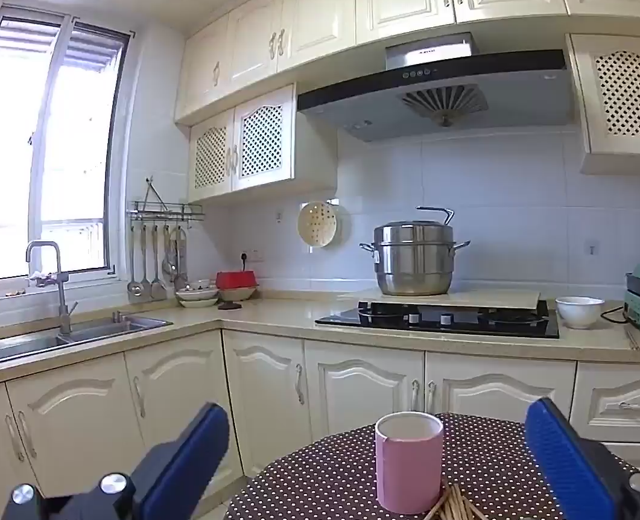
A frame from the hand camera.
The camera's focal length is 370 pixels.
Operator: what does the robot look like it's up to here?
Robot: it seems to be handling the pink cup and the thin sticks on the round table.
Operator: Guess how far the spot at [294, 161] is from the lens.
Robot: Approximately 1.46 m.
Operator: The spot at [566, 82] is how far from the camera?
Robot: Approximately 0.80 m.
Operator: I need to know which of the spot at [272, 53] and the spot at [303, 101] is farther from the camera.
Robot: The spot at [272, 53].
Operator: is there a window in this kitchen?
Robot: yes, there's a window on the left above the sink.
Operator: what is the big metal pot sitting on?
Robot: it's on the black stove on the counter.
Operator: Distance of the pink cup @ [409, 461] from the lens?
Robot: Approximately 0.35 m.
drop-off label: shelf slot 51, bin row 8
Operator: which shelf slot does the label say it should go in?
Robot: it should go in shelf slot 51.
